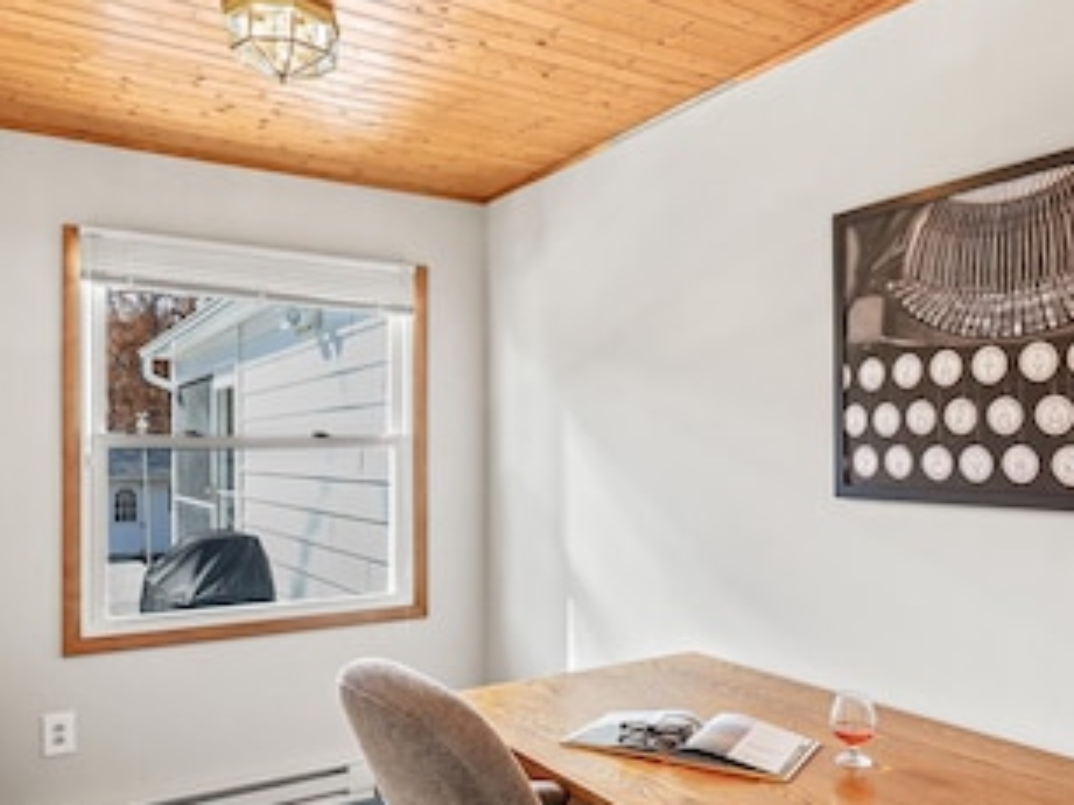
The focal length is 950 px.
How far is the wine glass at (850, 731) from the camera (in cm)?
181.2
